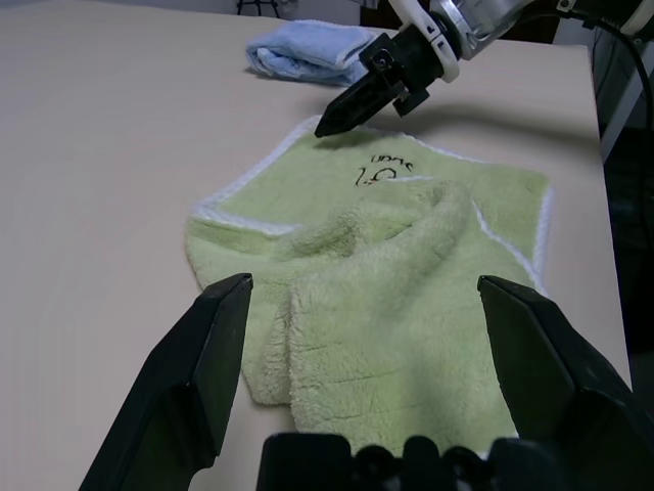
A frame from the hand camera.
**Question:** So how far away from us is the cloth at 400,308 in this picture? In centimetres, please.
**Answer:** 20.1 cm

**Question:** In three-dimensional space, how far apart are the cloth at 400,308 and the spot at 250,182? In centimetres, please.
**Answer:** 18.6 cm

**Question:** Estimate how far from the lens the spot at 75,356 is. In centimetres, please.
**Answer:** 20.9 cm

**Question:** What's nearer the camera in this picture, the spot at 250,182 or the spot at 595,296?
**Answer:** the spot at 595,296

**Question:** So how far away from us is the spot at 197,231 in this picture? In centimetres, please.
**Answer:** 27.5 cm

